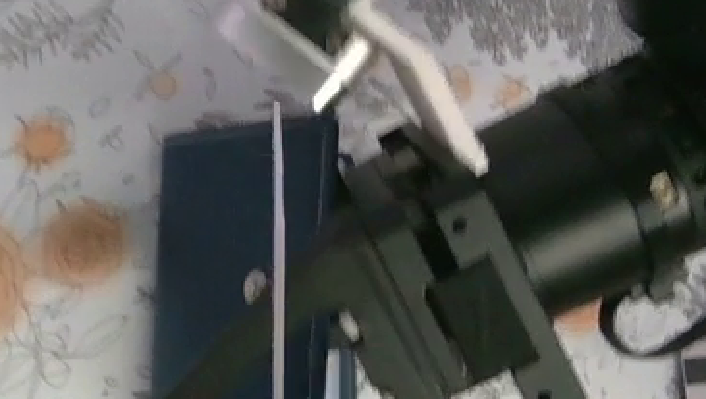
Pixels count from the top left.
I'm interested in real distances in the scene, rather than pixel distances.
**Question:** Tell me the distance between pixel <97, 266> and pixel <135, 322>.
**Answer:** 2.4 cm

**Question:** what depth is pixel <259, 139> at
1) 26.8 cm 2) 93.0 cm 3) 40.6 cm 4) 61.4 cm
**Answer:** 1) 26.8 cm

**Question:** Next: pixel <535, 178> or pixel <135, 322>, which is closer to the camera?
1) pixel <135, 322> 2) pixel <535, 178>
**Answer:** 2) pixel <535, 178>

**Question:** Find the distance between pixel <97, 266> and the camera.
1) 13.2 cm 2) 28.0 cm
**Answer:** 2) 28.0 cm

